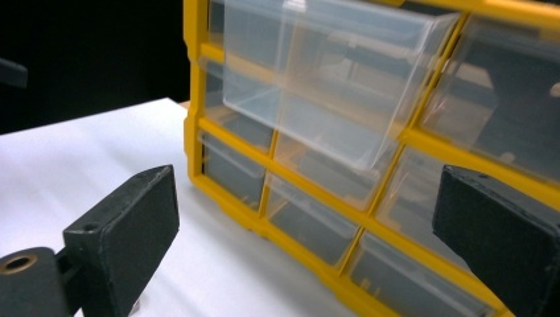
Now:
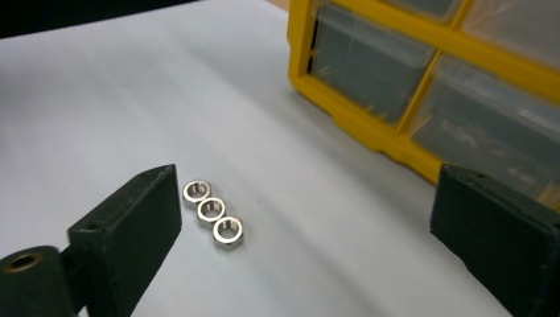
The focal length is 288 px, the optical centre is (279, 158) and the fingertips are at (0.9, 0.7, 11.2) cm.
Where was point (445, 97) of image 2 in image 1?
[278, 197]
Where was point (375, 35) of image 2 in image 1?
[234, 156]
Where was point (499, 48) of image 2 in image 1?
[292, 170]
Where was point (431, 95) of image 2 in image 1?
[271, 194]
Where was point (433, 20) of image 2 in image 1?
[261, 151]
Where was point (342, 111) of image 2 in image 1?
[223, 202]
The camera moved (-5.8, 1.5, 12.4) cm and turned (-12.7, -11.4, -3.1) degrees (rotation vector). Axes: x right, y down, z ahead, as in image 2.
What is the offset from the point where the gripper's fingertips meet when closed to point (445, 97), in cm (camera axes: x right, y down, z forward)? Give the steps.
In image 1: (278, 197)
Lens distortion: small
Corrected for the turn = (278, 197) rotated by (12.7, 11.4, 3.1) degrees = (336, 134)
Disparity in x = 336 − 445 = -109 px
Pixels from centre = 336 − 279 = 57 px
Depth = (focal length × move right − pixels from centre × move ahead) / disparity = (288 × (-5.8) − 57 × 12.4) / (-109) = (-1670.4 − 706.8) / (-109) = -2377.2 / (-109) = 21.8 cm
Right of the camera ≈ 12.7 cm
Down from the camera ≈ -4.7 cm
Offset = (right, down, depth) − fingertips = (12.7, -4.7, 21.8) − (0.9, 0.7, 11.2) = (11.8, -5.4, 10.6) cm
Would the fingertips close on that exact spot? no
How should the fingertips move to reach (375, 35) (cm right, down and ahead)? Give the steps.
In image 1: (234, 156)
Lens distortion: small
Corrected for the turn = (234, 156) rotated by (12.7, 11.4, 3.1) degrees = (293, 90)
Disparity in x = 293 − 375 = -82 px
Pixels from centre = 293 − 279 = 14 px
Depth = (focal length × move right − pixels from centre × move ahead) / disparity = (288 × (-5.8) − 14 × 12.4) / (-82) = (-1670.4 − 173.6) / (-82) = -1844 / (-82) = 22.5 cm
Right of the camera ≈ 7.6 cm
Down from the camera ≈ -9.7 cm
Offset = (right, down, depth) − fingertips = (7.6, -9.7, 22.5) − (0.9, 0.7, 11.2) = (6.7, -10.4, 11.3) cm
Would the fingertips close on that exact spot? no
